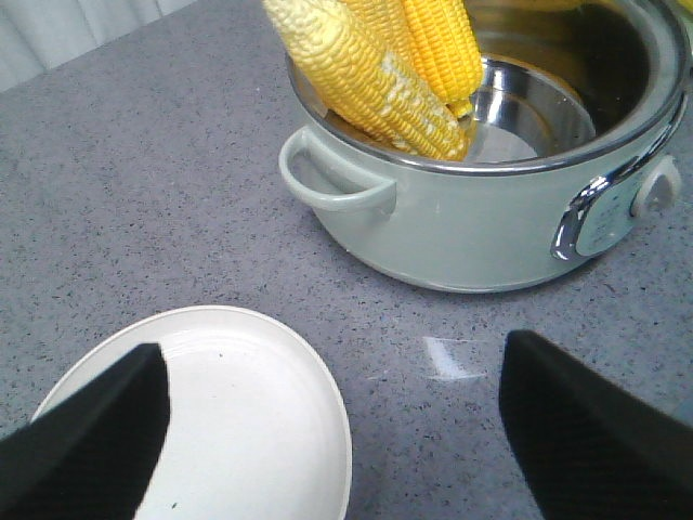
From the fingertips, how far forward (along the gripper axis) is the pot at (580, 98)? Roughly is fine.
11 inches
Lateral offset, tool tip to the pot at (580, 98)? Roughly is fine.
right: 7 inches
